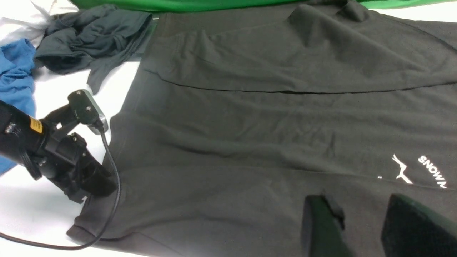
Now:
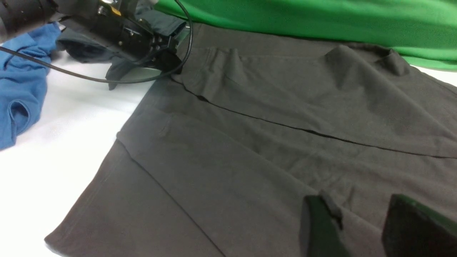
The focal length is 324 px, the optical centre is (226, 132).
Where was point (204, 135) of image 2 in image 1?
[189, 116]
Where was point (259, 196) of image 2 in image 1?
[250, 160]
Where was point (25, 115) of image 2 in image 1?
hidden
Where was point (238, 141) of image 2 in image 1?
[222, 115]
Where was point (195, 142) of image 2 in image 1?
[183, 125]
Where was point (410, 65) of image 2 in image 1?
[369, 9]
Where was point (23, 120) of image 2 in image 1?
hidden
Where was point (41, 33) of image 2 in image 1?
[18, 55]
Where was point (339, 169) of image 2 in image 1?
[318, 120]
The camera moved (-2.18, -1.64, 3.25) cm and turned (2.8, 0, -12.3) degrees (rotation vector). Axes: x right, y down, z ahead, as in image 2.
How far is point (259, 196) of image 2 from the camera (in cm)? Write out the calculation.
Match in image 1: (250, 160)
Lens distortion: small
With the camera's turn undone = (250, 160) rotated by (-2.8, 0, 12.3) degrees = (242, 180)
Shift in x = 242 − 259 = -17 px
Pixels from centre = 242 − 226 = 16 px
Depth = (focal length × move right − pixels from centre × move ahead) ÷ shift = (324 × (-2.18) − 16 × 3.25) ÷ (-17) = (-706.32 − 52) ÷ (-17) = -758.32 ÷ (-17) = 44.6 cm
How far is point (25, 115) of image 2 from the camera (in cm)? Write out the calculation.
Match in image 1: hidden, so can't triangulate
Depth by eye ≈ 56.8 cm
